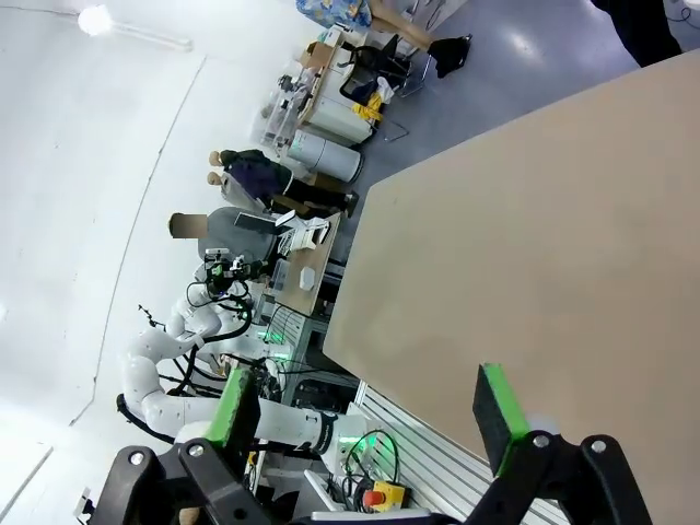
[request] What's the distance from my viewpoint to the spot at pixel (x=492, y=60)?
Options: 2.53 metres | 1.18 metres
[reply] 2.53 metres
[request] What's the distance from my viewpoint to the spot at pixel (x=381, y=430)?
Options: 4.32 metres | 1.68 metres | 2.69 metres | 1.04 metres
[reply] 1.04 metres
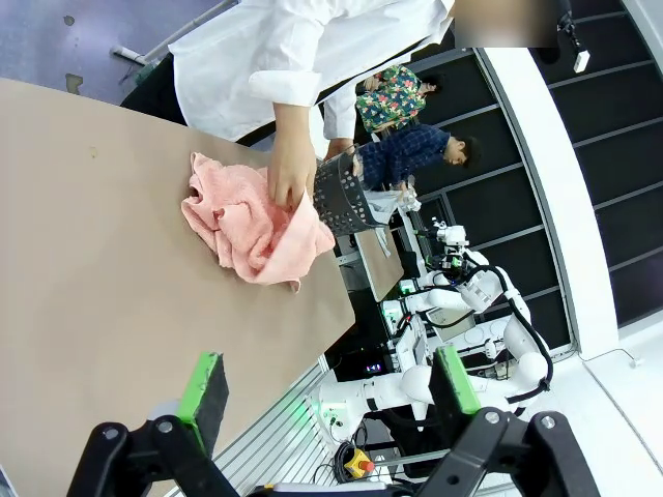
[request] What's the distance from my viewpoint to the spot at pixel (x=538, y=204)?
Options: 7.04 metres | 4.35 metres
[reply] 4.35 metres
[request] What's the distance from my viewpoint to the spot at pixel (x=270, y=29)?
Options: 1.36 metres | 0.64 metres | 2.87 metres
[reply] 0.64 metres
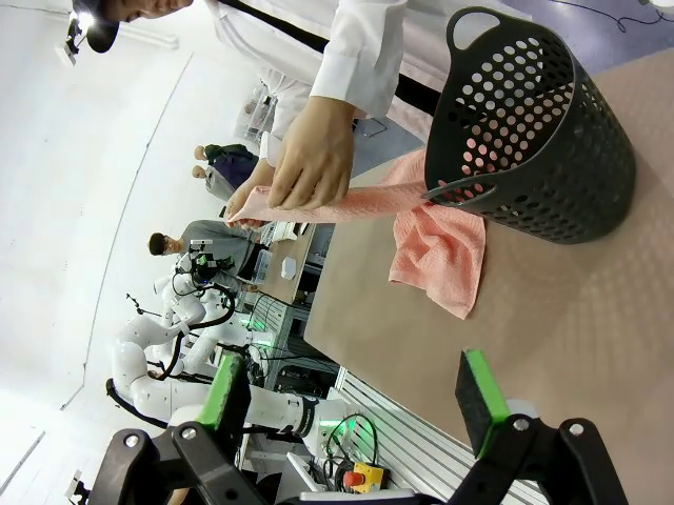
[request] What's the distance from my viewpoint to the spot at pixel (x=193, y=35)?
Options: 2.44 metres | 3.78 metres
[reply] 3.78 metres
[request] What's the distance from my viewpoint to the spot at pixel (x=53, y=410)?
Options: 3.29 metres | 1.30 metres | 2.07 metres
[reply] 3.29 metres
